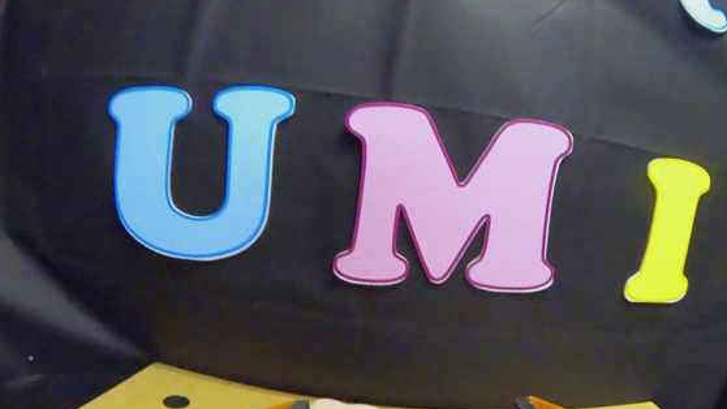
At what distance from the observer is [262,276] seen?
0.687 metres

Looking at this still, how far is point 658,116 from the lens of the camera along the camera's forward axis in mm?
597

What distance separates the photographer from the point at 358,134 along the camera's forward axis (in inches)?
25.43

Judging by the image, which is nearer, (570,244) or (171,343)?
(570,244)

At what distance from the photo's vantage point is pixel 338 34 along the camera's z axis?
64.2cm

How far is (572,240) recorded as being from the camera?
0.627 metres

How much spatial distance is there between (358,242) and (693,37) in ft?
2.625

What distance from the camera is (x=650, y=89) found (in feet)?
1.963

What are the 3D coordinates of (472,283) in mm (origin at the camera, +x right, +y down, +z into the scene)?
(171, 143, 648)

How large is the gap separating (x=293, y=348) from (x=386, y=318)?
7.40 inches

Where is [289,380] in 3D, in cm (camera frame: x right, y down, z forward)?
(-15.6, 38.9, 75.8)

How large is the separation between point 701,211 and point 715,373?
44.4cm

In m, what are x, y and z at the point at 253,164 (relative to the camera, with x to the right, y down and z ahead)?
(-0.177, -0.072, 0.657)

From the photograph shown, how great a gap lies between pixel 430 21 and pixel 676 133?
492mm

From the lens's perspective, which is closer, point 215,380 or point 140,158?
point 140,158

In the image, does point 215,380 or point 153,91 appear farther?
point 215,380

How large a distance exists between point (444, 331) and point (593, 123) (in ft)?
1.547

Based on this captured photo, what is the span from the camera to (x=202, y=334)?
0.745m

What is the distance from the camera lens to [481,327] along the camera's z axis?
664mm

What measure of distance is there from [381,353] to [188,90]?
24.15 inches

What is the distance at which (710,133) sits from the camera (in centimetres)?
58.3
